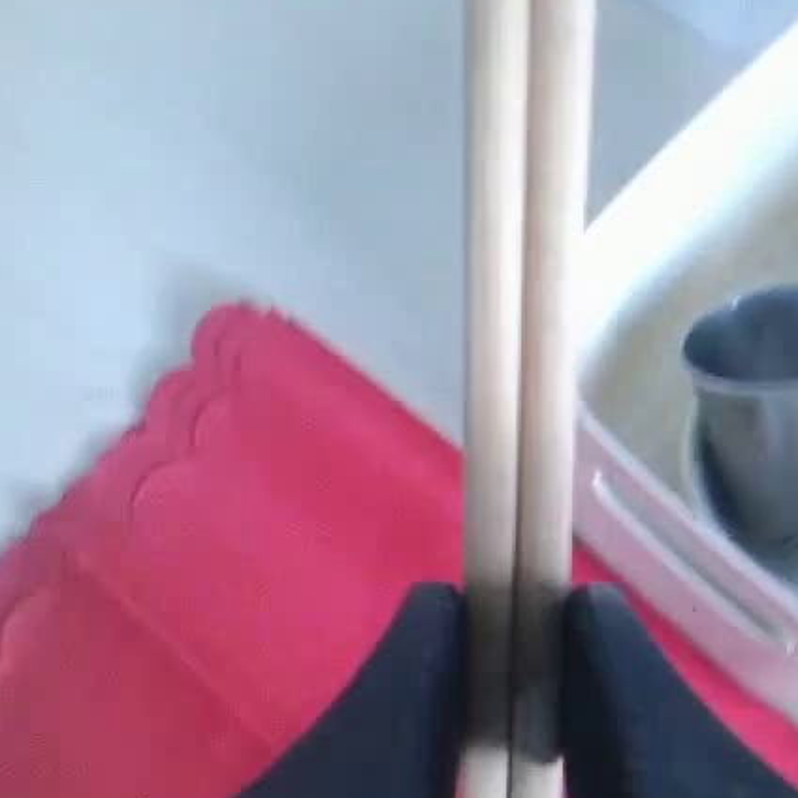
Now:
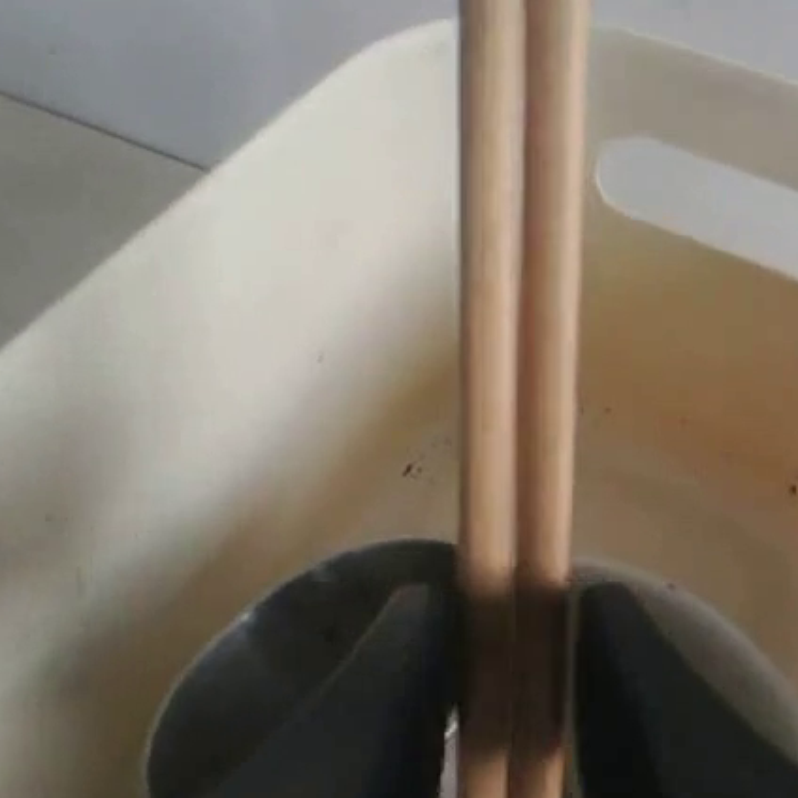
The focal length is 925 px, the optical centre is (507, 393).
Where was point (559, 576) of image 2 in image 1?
moved
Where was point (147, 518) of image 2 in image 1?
[675, 253]
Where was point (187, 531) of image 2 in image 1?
[680, 267]
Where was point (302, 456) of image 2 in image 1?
[730, 241]
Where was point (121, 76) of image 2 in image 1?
out of view
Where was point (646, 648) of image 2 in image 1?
on the gripper
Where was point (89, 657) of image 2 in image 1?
[629, 321]
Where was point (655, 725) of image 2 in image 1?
on the gripper
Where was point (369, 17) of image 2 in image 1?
out of view
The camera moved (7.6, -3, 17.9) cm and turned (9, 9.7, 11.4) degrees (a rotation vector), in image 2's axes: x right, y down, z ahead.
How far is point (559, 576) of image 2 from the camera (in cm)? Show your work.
In image 1: it moved, so can't triangulate
Depth by eye ≈ 10.8 cm
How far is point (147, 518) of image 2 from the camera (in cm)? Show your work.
In image 1: (675, 253)
Lens distortion: small
With the camera's turn undone = (675, 253) rotated by (-9, -9.7, -11.4) degrees = (500, 385)
Disparity in x = 500 − 147 = 353 px
Pixels from centre = 500 − 507 = -7 px
Depth = (focal length × move right − pixels from centre × move ahead) ÷ disparity = (925 × 7.6 − (-7) × 17.9) ÷ 353 = (7030 − (-125.3)) ÷ 353 = 7155.3 ÷ 353 = 20.3 cm
